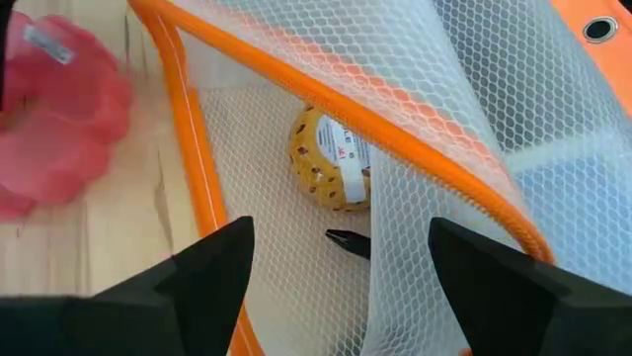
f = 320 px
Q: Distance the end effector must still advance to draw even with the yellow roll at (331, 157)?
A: ~55 mm
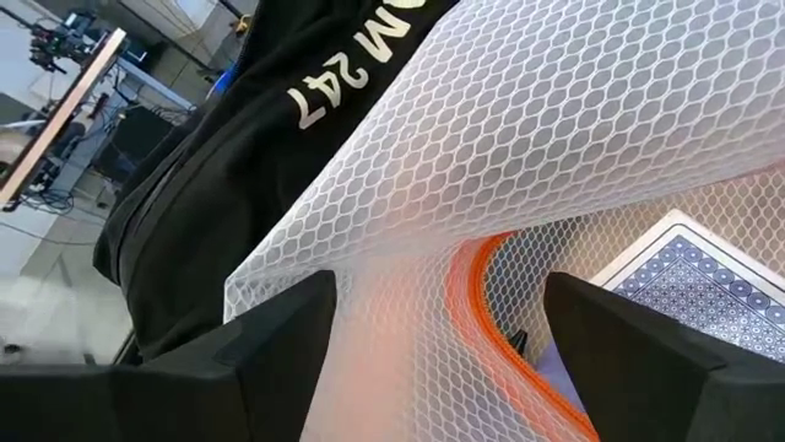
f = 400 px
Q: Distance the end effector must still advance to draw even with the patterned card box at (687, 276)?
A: ~49 mm
